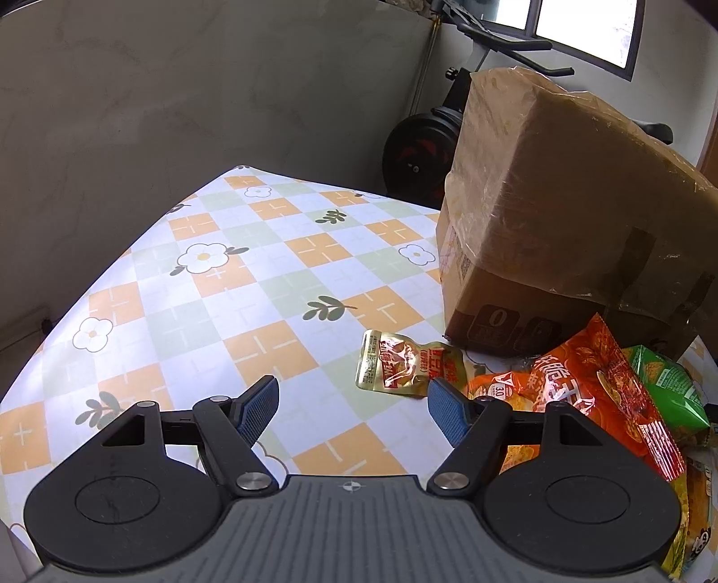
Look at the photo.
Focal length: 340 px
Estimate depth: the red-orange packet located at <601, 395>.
Around 139 mm
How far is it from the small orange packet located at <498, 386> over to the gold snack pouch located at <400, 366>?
Around 77 mm
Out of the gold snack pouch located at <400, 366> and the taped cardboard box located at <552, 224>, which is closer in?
The taped cardboard box
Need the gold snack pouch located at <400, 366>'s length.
Around 87 mm
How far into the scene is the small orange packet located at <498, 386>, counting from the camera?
Around 210 mm
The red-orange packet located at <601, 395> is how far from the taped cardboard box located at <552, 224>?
Around 110 mm
